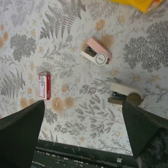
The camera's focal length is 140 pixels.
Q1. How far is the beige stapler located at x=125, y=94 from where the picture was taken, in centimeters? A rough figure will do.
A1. 25 cm

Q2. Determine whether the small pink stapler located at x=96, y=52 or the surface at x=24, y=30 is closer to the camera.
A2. the small pink stapler located at x=96, y=52

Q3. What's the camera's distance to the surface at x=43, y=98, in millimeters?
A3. 375 mm

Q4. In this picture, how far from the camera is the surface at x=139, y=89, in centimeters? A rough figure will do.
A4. 26 cm

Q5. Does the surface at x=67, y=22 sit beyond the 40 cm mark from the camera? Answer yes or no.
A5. no

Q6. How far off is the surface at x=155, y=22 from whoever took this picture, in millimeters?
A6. 239 mm

